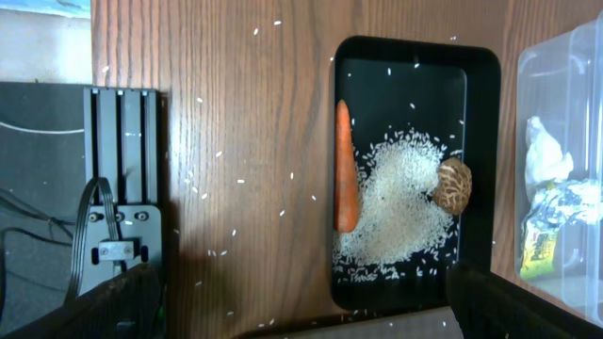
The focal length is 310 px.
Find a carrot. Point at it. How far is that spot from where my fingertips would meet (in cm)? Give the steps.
Where the fingertips would meet: at (301, 278), depth ≈ 9.5 cm
Carrot: at (346, 183), depth ≈ 31.0 cm
Ahead = object depth - fingertip depth = 31.0 - 9.5 = 21.5 cm
Right of the fingertips ≈ 4.3 cm
Down from the fingertips ≈ -2.1 cm
Straight-line distance = √(ahead² + right² + down²) = √(21.5² + 4.3² + (-2.1)²) = 22.0 cm
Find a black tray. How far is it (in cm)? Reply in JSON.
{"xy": [448, 85], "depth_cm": 35.0}
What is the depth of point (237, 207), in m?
0.315
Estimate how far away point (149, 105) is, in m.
0.274
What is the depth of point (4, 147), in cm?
28.7
